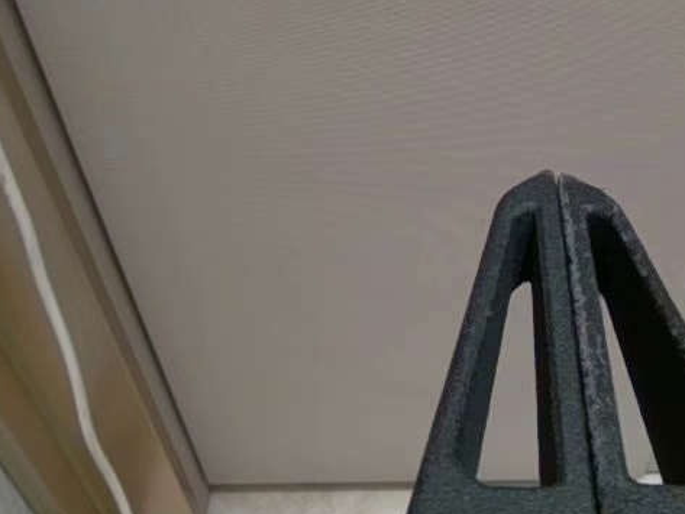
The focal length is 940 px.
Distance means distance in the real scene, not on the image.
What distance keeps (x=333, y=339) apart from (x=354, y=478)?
0.219m

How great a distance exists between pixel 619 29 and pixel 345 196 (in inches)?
8.05

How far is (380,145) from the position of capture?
1.899ft

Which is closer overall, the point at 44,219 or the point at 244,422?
the point at 44,219

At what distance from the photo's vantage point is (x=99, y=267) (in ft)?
2.066

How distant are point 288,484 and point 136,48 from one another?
19.91 inches

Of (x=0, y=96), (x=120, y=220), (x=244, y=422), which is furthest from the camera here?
(x=244, y=422)

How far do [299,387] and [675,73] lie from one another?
1.327ft

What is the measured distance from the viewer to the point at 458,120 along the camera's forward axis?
561 millimetres

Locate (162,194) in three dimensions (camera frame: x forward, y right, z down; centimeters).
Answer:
(62.1, -11.2, -4.0)

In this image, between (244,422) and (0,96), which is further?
(244,422)

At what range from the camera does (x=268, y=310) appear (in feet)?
2.317

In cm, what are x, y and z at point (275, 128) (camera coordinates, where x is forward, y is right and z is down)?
(57.3, -3.8, -7.7)

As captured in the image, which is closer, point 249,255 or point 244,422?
point 249,255

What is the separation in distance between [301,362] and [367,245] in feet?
0.490

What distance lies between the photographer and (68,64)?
1.784 ft

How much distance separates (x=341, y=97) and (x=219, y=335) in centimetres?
25.0

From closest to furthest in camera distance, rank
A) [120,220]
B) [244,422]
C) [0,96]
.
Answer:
[0,96] < [120,220] < [244,422]

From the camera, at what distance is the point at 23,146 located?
0.539m

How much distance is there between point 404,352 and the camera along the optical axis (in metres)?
0.739

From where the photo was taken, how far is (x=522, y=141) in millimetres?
569

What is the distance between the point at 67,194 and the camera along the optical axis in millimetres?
581

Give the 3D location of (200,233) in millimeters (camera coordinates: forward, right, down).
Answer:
(646, -92, -15)
